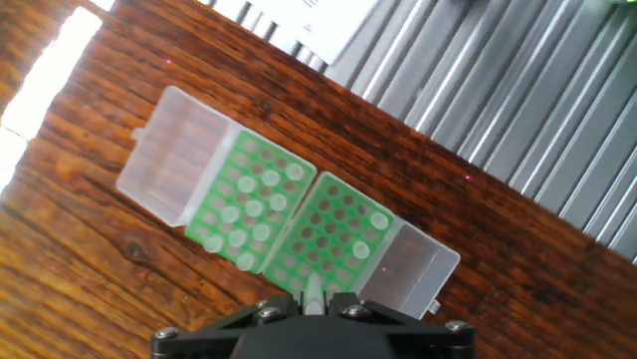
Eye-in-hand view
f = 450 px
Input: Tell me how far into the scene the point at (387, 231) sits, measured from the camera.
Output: About 44.6 cm from the camera.
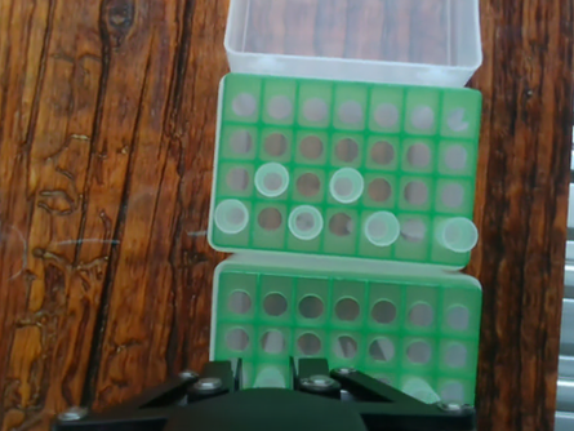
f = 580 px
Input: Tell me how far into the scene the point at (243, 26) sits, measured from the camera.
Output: About 32.0 cm from the camera.
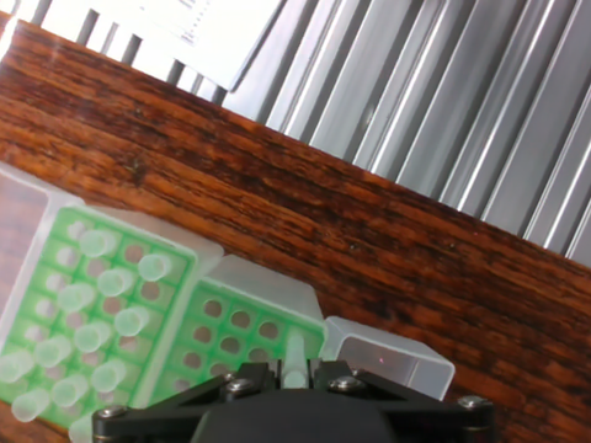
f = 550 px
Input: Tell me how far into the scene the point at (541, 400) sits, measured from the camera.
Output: About 46.5 cm from the camera.
